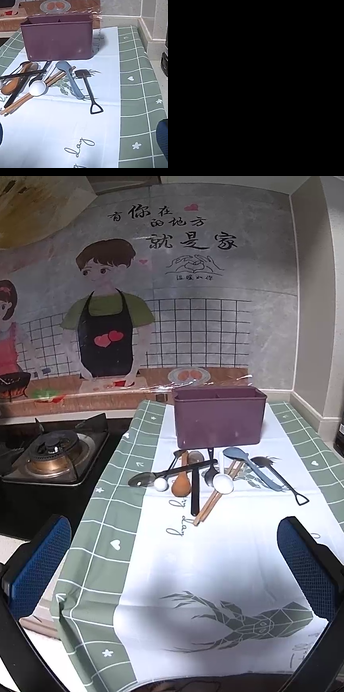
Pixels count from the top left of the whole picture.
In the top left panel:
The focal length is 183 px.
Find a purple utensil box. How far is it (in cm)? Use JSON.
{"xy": [61, 40], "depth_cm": 46.3}
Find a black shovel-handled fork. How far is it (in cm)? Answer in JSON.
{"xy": [89, 91], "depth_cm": 37.8}
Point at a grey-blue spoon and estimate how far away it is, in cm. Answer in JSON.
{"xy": [70, 78], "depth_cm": 41.7}
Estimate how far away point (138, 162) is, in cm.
21.7
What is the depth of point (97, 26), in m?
0.65
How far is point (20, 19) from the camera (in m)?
0.69
